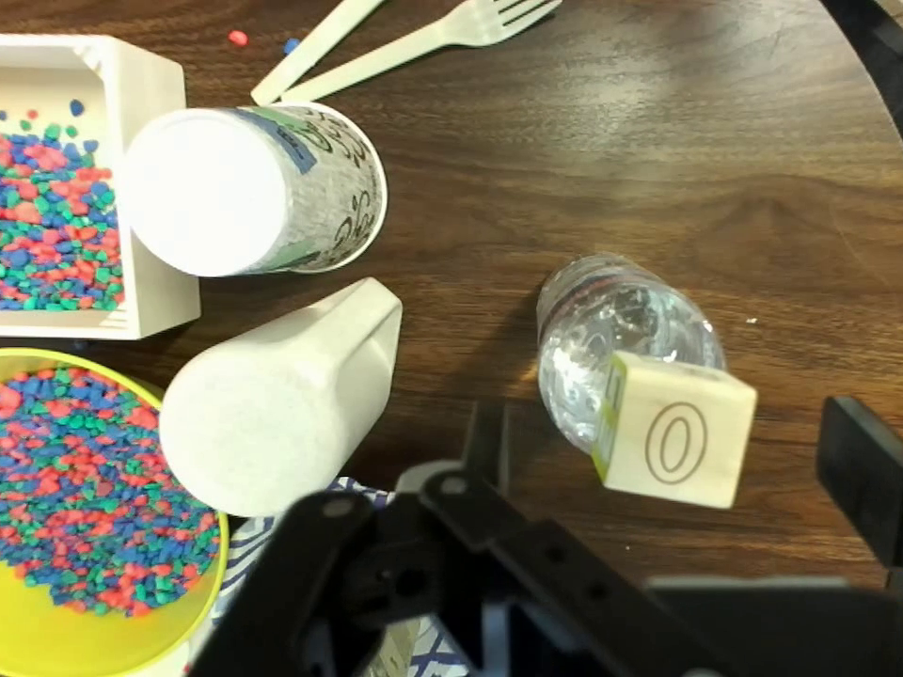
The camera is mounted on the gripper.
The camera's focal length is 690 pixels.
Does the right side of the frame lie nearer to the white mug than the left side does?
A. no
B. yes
A
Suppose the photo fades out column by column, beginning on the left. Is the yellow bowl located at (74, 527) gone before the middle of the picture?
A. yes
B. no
A
